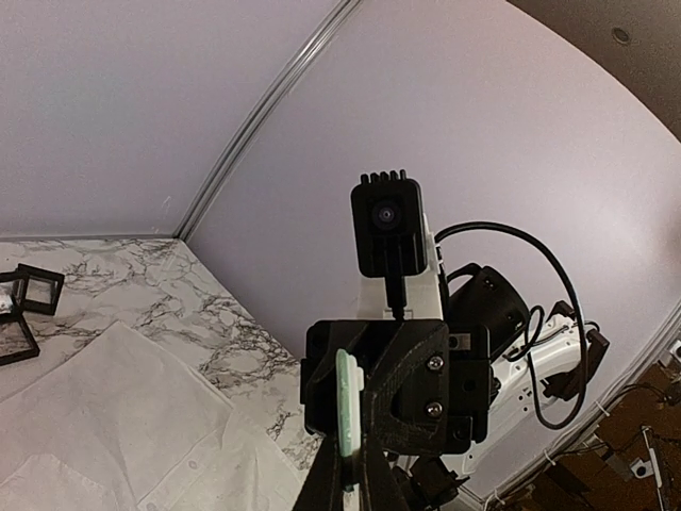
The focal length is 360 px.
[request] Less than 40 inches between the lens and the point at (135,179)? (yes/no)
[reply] Yes
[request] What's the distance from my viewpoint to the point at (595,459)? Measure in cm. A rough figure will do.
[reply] Approximately 153 centimeters
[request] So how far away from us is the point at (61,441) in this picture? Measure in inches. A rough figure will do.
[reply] Approximately 11 inches
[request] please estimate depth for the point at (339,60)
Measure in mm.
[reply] Approximately 744 millimeters
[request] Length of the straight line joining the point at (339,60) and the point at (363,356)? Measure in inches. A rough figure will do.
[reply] Approximately 30 inches
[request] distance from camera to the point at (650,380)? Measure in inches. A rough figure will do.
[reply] Approximately 22 inches
